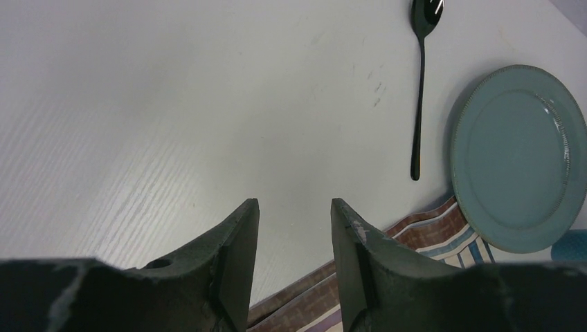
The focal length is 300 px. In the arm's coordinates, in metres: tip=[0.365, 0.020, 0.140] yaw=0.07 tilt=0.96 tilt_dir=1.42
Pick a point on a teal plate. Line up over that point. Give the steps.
Teal plate: pixel (518, 149)
Going straight down, the gripper lands at: (254, 193)
Offset right in the picture ≈ 0.321 m
Offset up in the picture ≈ 0.047 m
Picture right, in the arm's axes = (cos(yaw), sin(yaw)) = (cos(0.07), sin(0.07)) = (0.998, 0.070)
Picture up, in the arm's axes = (-sin(yaw), cos(yaw)) = (-0.070, 0.998)
Move = offset right * picture right + offset up * picture up = 0.321 * (0.998, 0.070) + 0.047 * (-0.070, 0.998) = (0.317, 0.069) m
Target = tip + move = (0.365, 0.020) + (0.317, 0.069) = (0.682, 0.089) m
Distance to move = sqrt(0.317^2 + 0.069^2) = 0.324 m
Lined up already (within 0.02 m)? 0.324 >= 0.02, so no
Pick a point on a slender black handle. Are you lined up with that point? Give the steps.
Slender black handle: pixel (414, 169)
Going straight down, the gripper lands at: (254, 193)
Offset right in the picture ≈ 0.172 m
Offset up in the picture ≈ 0.021 m
Picture right, in the arm's axes = (cos(yaw), sin(yaw)) = (cos(0.07), sin(0.07)) = (0.998, 0.070)
Picture up, in the arm's axes = (-sin(yaw), cos(yaw)) = (-0.070, 0.998)
Move = offset right * picture right + offset up * picture up = 0.172 * (0.998, 0.070) + 0.021 * (-0.070, 0.998) = (0.170, 0.033) m
Target = tip + move = (0.365, 0.020) + (0.170, 0.033) = (0.535, 0.053) m
Distance to move = sqrt(0.170^2 + 0.033^2) = 0.173 m
Lined up (within 0.02 m)? 0.173 >= 0.02, so no
